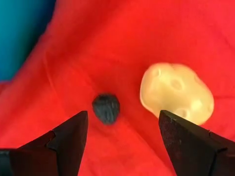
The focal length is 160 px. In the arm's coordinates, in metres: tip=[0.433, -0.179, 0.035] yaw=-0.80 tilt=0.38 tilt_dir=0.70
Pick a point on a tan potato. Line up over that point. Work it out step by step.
Tan potato: at (177, 93)
Where the gripper would land: (115, 112)
Offset right in the image ≈ 0.043 m
Offset up in the image ≈ 0.017 m
Image right, in the arm's axes = (cos(yaw), sin(yaw)) = (cos(-0.80), sin(-0.80)) = (0.697, -0.717)
Image up, in the arm's axes = (-sin(yaw), cos(yaw)) = (0.717, 0.697)
Move = offset right × image right + offset up × image up = 0.043 × (0.697, -0.717) + 0.017 × (0.717, 0.697) = (0.042, -0.019) m
Target = tip + move = (0.433, -0.179) + (0.042, -0.019) = (0.475, -0.198) m
Length of the move = √(0.042² + (-0.019)²) = 0.046 m
Lined up before moving (within 0.02 m)? 0.046 ≥ 0.02, so no
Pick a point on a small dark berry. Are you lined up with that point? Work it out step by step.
Small dark berry: at (107, 107)
Where the gripper would land: (115, 112)
Offset right in the image ≈ -0.007 m
Offset up in the image ≈ 0.004 m
Image right, in the arm's axes = (cos(yaw), sin(yaw)) = (cos(-0.80), sin(-0.80)) = (0.697, -0.717)
Image up, in the arm's axes = (-sin(yaw), cos(yaw)) = (0.717, 0.697)
Move = offset right × image right + offset up × image up = -0.007 × (0.697, -0.717) + 0.004 × (0.717, 0.697) = (-0.002, 0.008) m
Target = tip + move = (0.433, -0.179) + (-0.002, 0.008) = (0.431, -0.171) m
Length of the move = √((-0.002)² + 0.008²) = 0.008 m
Lined up (within 0.02 m)? 0.008 < 0.02, so yes
